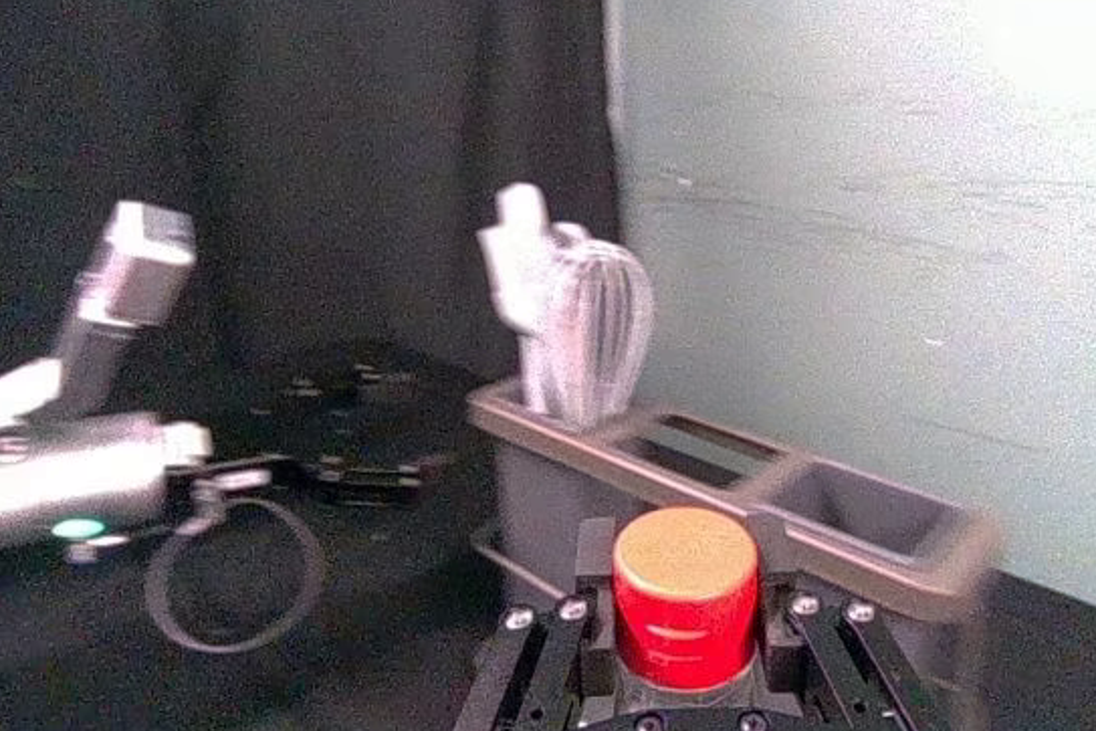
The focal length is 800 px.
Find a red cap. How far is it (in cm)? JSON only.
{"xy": [683, 560], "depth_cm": 12.2}
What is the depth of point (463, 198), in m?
0.965
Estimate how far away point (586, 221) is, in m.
1.017
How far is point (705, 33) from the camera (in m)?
0.923
